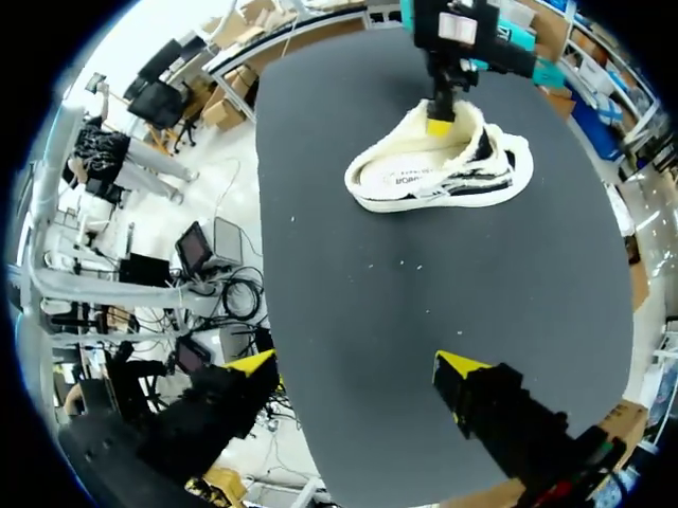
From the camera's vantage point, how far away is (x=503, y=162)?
0.189 meters

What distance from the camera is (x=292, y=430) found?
39.68 inches

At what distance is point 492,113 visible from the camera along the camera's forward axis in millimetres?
274

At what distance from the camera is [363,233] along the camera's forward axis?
0.290 metres

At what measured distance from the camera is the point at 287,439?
39.59 inches

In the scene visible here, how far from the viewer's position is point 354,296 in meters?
0.281

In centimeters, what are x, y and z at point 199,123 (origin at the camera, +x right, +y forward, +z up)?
(-174.7, 164.4, 167.2)

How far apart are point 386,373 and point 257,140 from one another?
0.475m

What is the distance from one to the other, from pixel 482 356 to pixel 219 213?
162.1cm

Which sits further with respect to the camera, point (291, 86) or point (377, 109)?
point (291, 86)

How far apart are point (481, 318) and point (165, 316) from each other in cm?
143.3

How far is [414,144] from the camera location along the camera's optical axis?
23.1 cm

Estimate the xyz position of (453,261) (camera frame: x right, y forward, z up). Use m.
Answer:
(0.127, 0.261, 0.011)

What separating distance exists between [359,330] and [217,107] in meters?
1.944

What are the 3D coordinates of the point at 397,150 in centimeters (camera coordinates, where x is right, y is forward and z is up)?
(5.4, 24.1, 14.7)

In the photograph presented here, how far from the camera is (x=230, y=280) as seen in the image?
102.2cm

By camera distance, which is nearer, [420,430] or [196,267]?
[420,430]

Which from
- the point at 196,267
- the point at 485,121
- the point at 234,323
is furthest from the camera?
the point at 234,323

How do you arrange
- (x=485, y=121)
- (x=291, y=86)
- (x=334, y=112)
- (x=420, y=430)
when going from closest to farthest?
(x=420, y=430)
(x=485, y=121)
(x=334, y=112)
(x=291, y=86)

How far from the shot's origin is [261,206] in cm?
33.5

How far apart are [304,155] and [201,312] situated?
39.75 inches

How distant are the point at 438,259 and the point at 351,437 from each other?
0.276m

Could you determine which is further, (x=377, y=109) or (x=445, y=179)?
(x=377, y=109)
